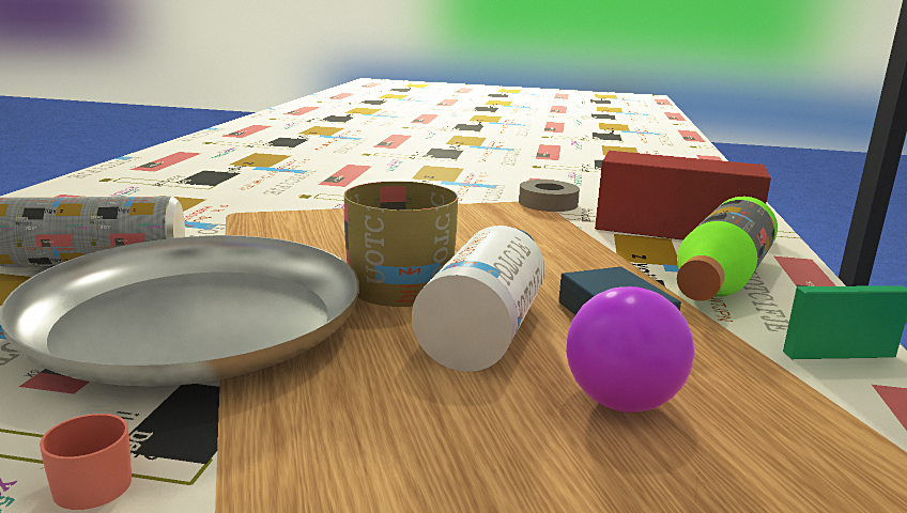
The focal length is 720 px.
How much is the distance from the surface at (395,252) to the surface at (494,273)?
3.8 in
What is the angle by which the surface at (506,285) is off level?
46°
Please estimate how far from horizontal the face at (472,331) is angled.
90°
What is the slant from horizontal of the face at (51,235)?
79°
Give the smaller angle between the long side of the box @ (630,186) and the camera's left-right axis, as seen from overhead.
17°
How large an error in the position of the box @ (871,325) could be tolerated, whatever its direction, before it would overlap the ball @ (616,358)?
4.0 in
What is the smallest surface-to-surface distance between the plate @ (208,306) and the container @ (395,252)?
0.2 in
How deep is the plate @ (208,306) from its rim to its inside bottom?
0.9 in
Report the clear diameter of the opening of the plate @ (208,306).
8.2 in
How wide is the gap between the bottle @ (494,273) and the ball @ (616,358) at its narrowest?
1.2 in
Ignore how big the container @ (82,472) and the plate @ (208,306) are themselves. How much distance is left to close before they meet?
1.6 in
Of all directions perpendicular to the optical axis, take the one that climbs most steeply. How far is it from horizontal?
70°
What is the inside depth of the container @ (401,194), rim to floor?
2.8 in
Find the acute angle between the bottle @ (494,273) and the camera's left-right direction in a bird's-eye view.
73°
